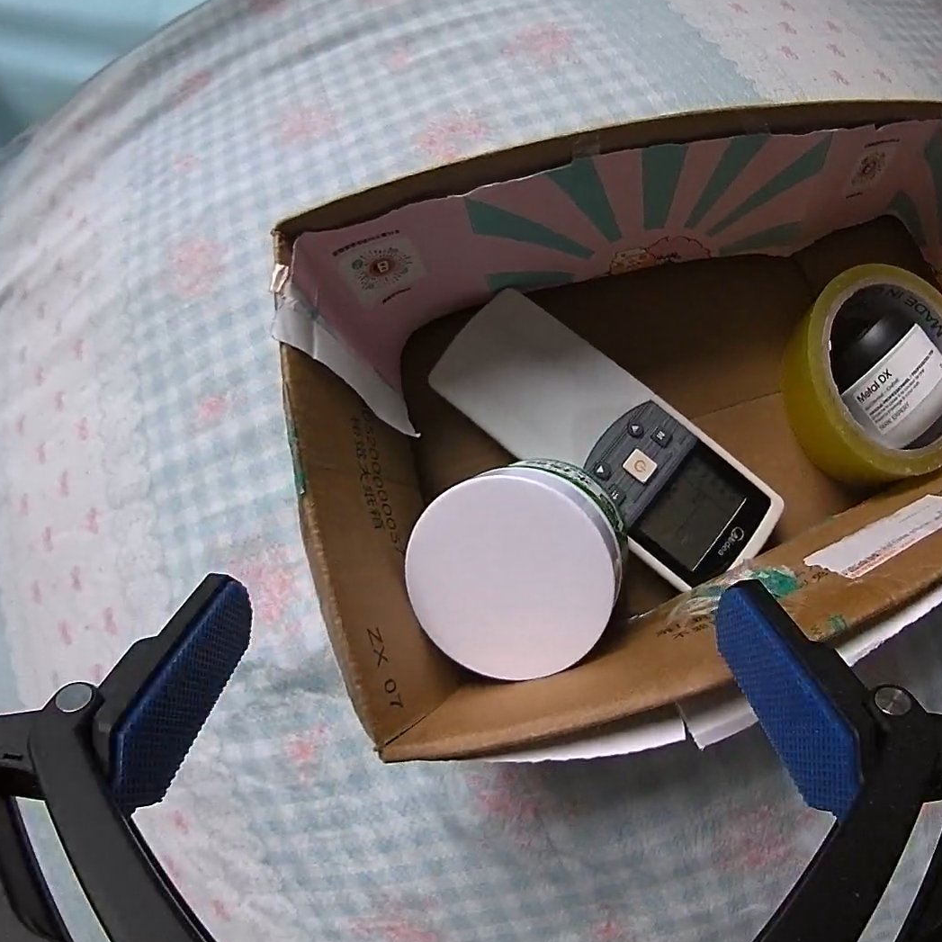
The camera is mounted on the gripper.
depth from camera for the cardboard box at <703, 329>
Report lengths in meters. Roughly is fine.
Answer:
Its depth is about 0.24 m.
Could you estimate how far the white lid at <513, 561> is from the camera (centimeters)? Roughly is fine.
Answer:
About 17 cm from the camera.
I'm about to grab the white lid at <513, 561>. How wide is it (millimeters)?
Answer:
About 68 mm.
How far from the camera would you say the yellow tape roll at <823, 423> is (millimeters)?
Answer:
Somewhere near 198 mm.
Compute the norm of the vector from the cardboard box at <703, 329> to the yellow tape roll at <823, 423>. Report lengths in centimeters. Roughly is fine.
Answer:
Looks like 7 cm.
